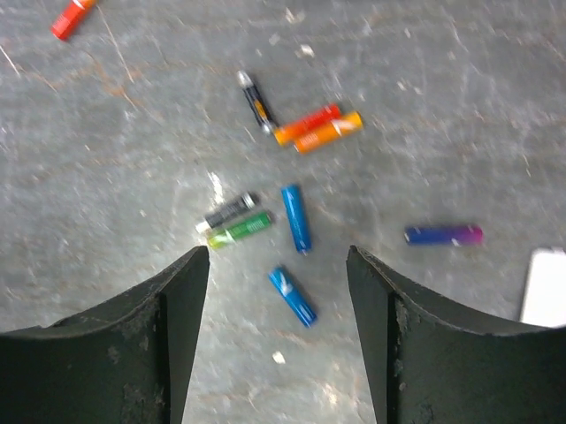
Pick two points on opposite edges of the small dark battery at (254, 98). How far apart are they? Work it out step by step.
Actual size ≈ 4.6 cm
Opposite edges: (240, 70), (271, 133)
Size in the image = √((271 - 240)² + (133 - 70)²) = 70 px
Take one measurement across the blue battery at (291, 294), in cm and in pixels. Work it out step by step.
Actual size ≈ 4.2 cm
Opposite edges: (273, 269), (312, 323)
Size in the image = √((312 - 273)² + (323 - 269)²) = 67 px
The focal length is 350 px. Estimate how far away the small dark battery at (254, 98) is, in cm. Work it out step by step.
Distance = focal length · actual size / size in the image = 350 · 4.6 / 70 = 23.0 cm
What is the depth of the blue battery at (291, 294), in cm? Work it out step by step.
Distance = focal length · actual size / size in the image = 350 · 4.2 / 67 = 21.9 cm
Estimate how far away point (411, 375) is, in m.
0.08
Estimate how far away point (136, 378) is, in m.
0.08
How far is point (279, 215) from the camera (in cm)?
22.8
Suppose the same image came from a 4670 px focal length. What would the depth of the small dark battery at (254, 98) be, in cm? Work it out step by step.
Distance = focal length · actual size / size in the image = 4670 · 4.6 / 70 = 306.9 cm
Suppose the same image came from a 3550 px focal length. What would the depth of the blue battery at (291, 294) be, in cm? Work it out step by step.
Distance = focal length · actual size / size in the image = 3550 · 4.2 / 67 = 222.5 cm
